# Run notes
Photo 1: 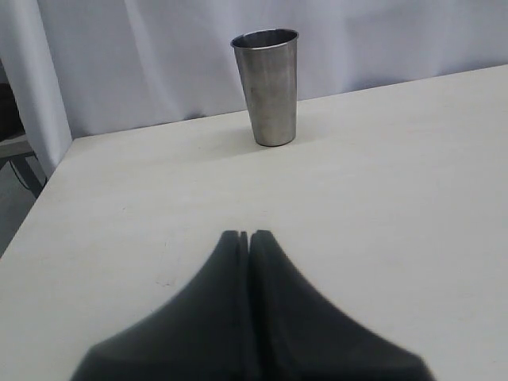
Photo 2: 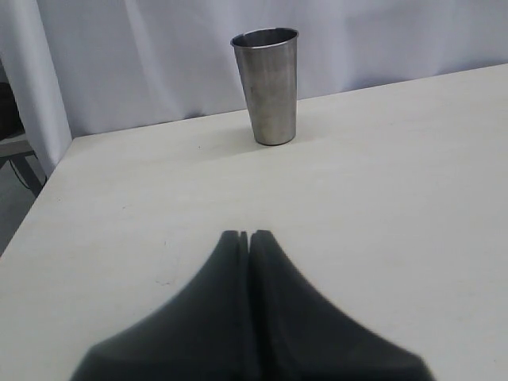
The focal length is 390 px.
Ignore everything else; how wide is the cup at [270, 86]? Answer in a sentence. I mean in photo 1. My estimate is 2.9 inches.
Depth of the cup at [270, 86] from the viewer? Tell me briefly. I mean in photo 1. Around 19.9 inches.
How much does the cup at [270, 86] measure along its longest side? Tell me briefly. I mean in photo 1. About 6.4 inches, I think.
